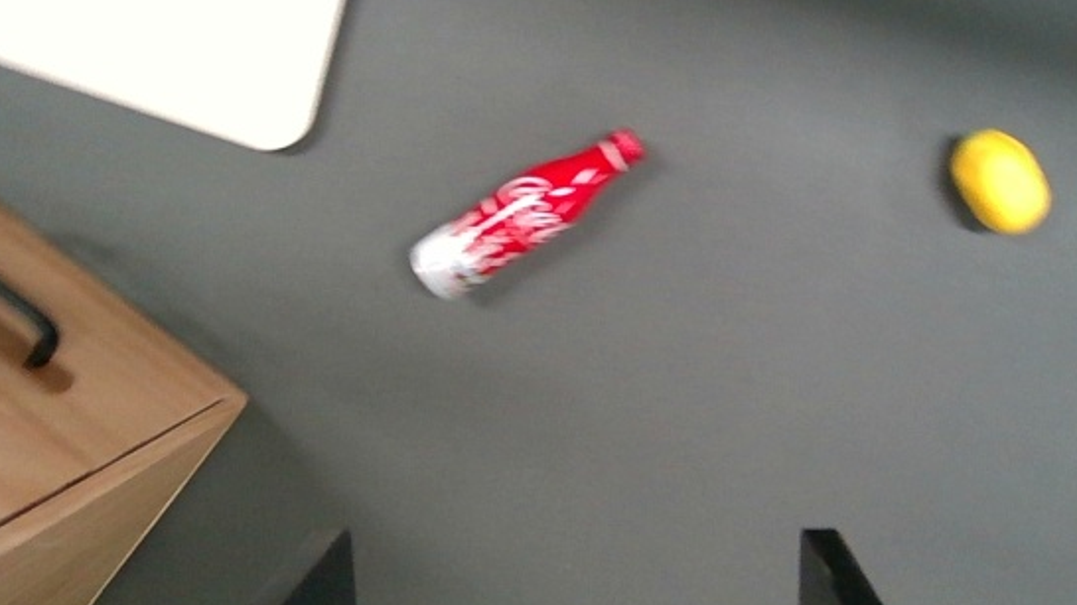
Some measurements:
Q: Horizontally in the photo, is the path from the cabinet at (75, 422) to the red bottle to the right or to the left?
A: right
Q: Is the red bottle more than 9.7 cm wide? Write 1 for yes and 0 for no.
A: 0
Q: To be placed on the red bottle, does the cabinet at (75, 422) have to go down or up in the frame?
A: up
